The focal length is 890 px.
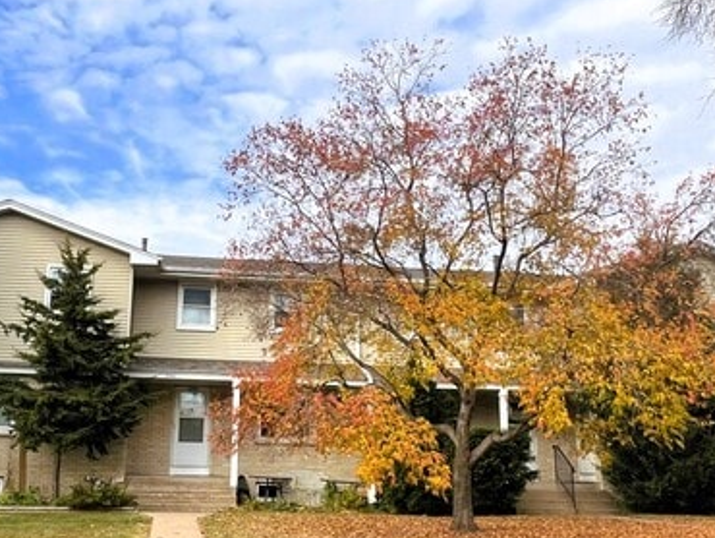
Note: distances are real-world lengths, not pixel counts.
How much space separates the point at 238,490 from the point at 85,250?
6.73 m

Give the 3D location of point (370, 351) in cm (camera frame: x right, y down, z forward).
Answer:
(22, 152, 1666)

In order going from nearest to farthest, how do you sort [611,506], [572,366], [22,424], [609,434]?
[572,366] → [609,434] → [22,424] → [611,506]

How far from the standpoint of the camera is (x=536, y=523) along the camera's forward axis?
16997 mm

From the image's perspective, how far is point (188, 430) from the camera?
22.5 metres

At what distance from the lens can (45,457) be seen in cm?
2114

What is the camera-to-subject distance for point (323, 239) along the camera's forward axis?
50.0ft

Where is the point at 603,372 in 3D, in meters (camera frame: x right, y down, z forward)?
(3.59, 1.52, 13.51)

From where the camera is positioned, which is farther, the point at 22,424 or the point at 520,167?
the point at 22,424

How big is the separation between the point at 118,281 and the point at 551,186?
12.3 metres

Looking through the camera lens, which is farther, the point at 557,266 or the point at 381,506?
the point at 381,506

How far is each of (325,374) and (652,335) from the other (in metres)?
5.30

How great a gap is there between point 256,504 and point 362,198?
27.0 ft

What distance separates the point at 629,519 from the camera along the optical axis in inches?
743

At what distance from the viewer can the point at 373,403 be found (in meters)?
14.1

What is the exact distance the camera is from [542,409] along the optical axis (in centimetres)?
1306

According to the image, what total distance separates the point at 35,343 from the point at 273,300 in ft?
19.3

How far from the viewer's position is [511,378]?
45.0ft

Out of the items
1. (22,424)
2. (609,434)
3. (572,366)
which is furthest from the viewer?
(22,424)

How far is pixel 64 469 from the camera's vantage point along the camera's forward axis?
829 inches

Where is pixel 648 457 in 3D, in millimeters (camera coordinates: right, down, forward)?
(6662, 4345, 21328)

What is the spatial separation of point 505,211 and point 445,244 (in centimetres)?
110

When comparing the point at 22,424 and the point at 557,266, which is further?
the point at 22,424
